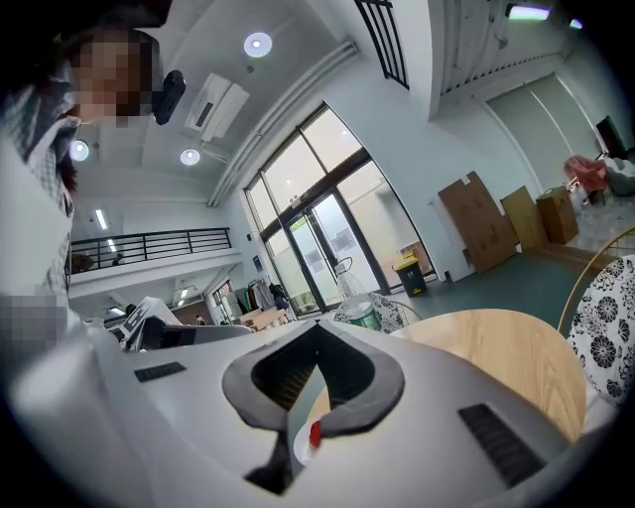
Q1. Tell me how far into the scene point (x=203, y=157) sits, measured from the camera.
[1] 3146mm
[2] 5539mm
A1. [1]

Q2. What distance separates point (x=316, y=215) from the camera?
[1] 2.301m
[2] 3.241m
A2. [2]

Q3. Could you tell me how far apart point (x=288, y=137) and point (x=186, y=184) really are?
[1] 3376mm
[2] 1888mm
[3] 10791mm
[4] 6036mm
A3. [1]

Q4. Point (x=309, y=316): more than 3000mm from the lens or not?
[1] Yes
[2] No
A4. [1]

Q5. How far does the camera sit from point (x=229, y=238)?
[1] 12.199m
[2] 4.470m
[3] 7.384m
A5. [2]

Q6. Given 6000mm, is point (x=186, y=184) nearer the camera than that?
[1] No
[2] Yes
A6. [2]

